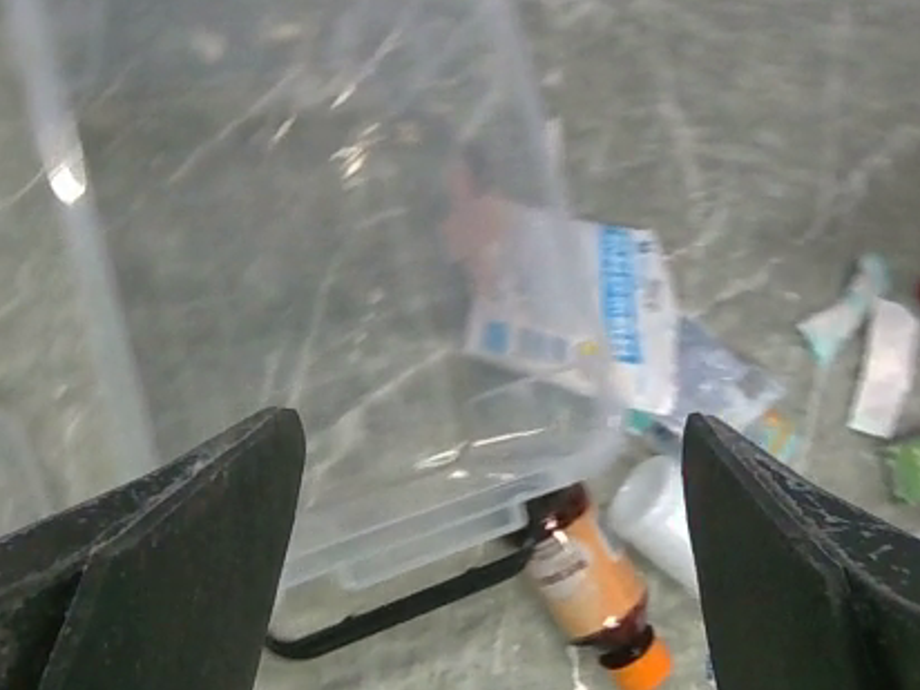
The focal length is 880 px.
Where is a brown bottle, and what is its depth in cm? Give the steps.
Position in the image: (588, 586)
Edges: (557, 618), (635, 570)
Apparent size = √((635 − 557)² + (618 − 570)²) = 92 px
Actual size ≈ 4.0 cm
Depth = focal length × actual size ÷ apparent size = 880 × 4.0 ÷ 92 = 38.3 cm
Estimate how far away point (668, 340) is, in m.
0.451
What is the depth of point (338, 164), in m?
0.411
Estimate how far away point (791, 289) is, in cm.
53.1
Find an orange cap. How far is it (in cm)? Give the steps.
Position in the image: (639, 677)
Edges: (622, 687), (668, 655)
Apparent size = √((668 − 622)² + (687 − 655)²) = 56 px
Actual size ≈ 2.5 cm
Depth = focal length × actual size ÷ apparent size = 880 × 2.5 ÷ 56 = 39.3 cm
